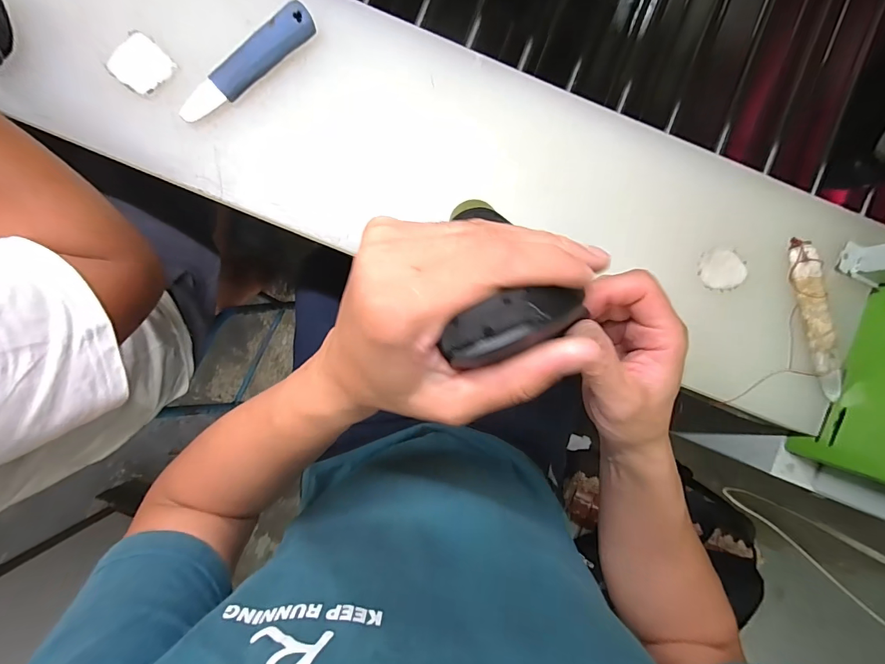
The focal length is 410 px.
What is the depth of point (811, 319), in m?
0.413
